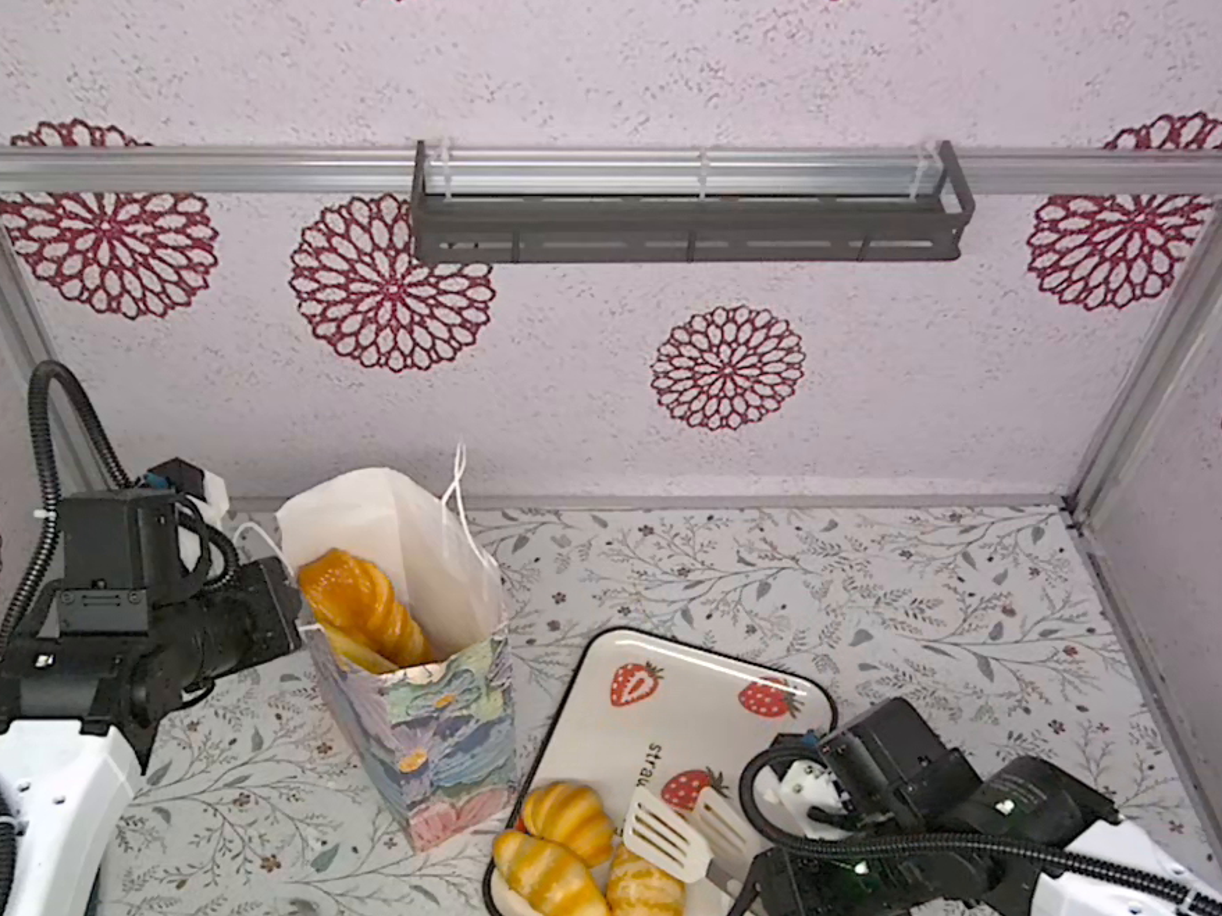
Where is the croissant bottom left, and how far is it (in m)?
(556, 886), 0.888 m
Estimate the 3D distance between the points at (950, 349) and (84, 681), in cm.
95.9
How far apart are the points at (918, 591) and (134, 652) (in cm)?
88.9
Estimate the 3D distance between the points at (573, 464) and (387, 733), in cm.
53.9
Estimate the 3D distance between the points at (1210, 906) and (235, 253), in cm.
96.1
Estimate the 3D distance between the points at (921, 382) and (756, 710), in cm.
42.9
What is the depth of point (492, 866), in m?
0.928
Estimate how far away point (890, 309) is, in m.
1.091
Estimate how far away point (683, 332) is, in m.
1.116
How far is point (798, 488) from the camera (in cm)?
128.6
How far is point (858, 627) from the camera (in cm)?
112.6
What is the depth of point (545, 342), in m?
1.123
